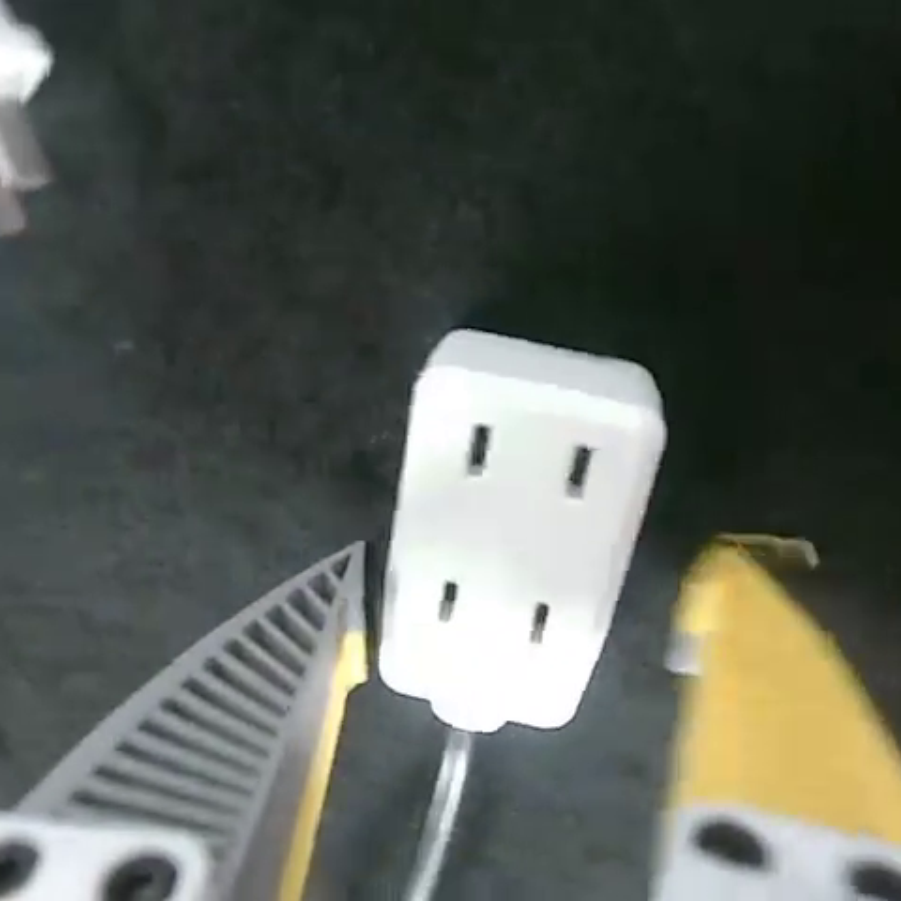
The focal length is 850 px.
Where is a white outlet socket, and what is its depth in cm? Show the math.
Pixel: (522, 528)
Endpoints: (382, 603), (601, 647)
Apparent size = √((601 - 382)² + (647 - 603)²) = 223 px
True size ≈ 3.1 cm
Depth = focal length · true size / apparent size = 850 · 3.1 / 223 = 11.8 cm
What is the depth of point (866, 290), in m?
0.11
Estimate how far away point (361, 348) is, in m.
0.13
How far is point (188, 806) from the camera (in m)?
0.08
